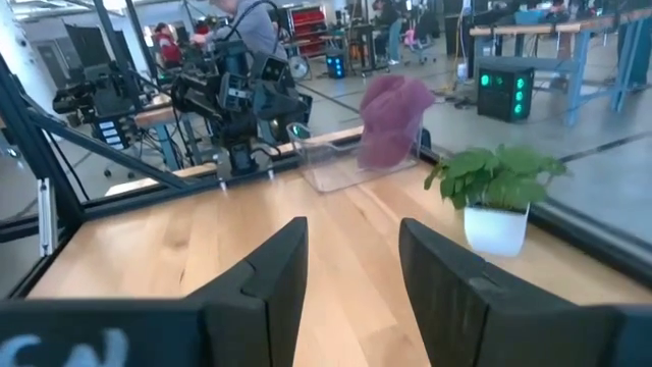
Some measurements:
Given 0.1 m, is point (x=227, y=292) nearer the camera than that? Yes
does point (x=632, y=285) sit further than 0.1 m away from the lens Yes
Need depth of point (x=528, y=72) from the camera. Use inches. 105 in
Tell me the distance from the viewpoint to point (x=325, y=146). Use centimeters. 84 cm
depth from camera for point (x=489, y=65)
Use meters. 2.90 m
